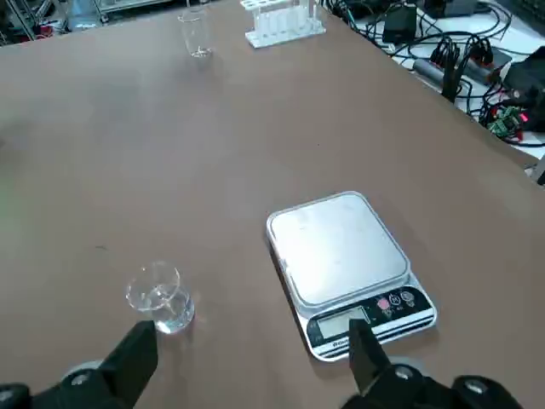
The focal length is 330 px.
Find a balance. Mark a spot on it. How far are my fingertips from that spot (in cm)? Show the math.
Where the fingertips would meet: at (255, 321), depth ~ 15.6 cm
Balance: at (345, 270), depth ~ 38.4 cm
Forward = object depth - fingertip depth = 38.4 - 15.6 = 22.8 cm
Right of the fingertips ~ 9.2 cm
Down from the fingertips ~ 2.1 cm
Straight-line distance = sqrt(forward**2 + right**2 + down**2) = sqrt(22.8**2 + 9.2**2 + 2.1**2) = 24.7 cm
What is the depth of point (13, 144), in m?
0.700
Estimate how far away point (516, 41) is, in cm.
83.2
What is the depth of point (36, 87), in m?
0.879
